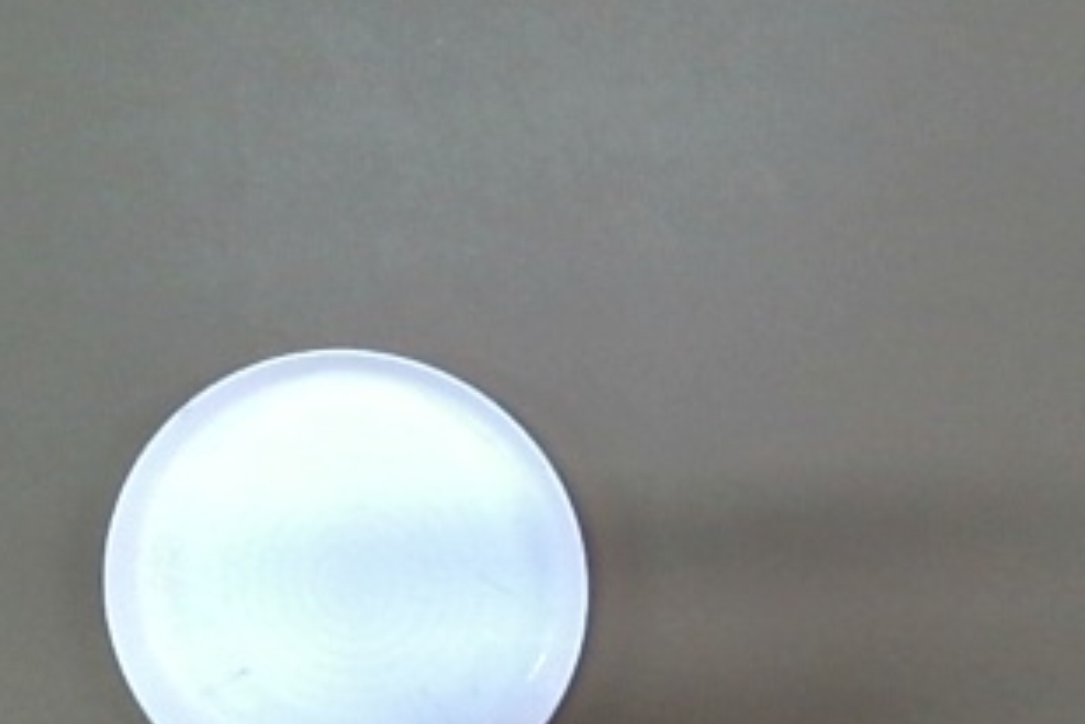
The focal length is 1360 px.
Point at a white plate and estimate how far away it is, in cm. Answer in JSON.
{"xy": [351, 589], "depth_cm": 53.1}
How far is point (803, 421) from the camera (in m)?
0.526
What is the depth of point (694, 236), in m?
0.514
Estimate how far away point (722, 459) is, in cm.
52.9
